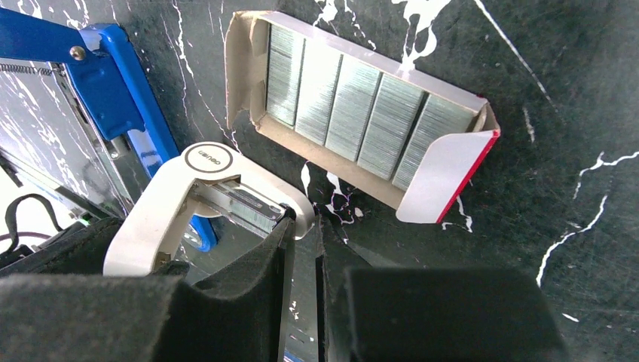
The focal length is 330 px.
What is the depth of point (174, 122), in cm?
17.4
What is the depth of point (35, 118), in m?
0.31
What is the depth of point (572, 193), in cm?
8.5
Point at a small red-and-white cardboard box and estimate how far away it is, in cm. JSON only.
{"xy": [456, 154], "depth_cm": 7.8}
